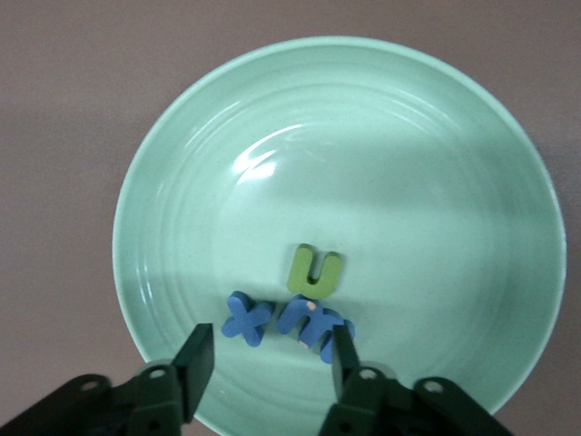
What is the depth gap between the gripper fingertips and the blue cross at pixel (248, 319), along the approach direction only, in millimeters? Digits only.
19
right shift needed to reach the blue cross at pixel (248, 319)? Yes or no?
No.
